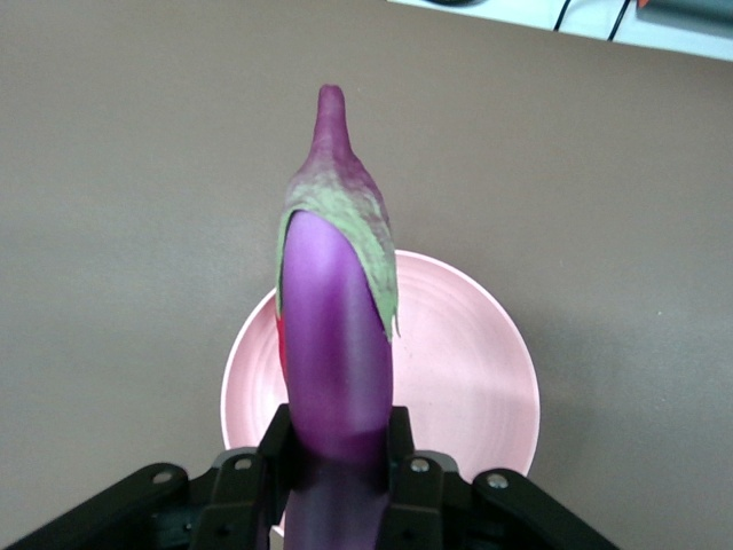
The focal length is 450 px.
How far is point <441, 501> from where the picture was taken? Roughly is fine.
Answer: Approx. 10 centimeters.
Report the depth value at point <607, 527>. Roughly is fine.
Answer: Approx. 29 centimeters.
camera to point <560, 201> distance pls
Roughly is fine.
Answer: Approx. 31 centimeters.
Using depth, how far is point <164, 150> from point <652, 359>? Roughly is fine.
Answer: Approx. 37 centimeters.
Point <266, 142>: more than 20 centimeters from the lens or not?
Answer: Yes.
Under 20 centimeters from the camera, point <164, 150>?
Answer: No.
